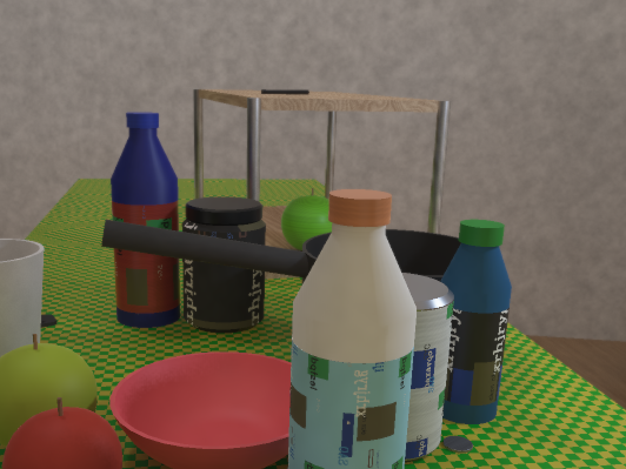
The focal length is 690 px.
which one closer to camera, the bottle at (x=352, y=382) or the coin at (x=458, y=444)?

The closer one is the bottle.

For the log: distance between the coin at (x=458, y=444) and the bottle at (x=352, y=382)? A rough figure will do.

roughly 177 millimetres

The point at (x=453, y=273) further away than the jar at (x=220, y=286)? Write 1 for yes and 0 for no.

0

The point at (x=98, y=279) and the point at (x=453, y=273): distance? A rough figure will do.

approx 482 millimetres

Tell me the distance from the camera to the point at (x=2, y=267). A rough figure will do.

The depth is 469 millimetres.

